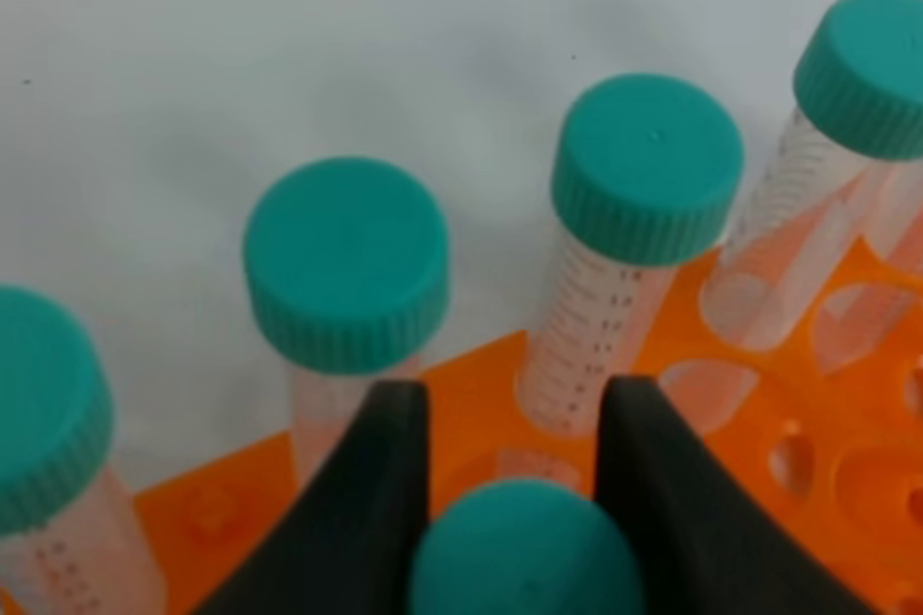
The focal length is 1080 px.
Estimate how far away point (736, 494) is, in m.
0.093
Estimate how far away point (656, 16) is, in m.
0.306
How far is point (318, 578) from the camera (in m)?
0.080
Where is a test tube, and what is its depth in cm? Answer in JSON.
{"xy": [522, 551], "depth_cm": 9.9}
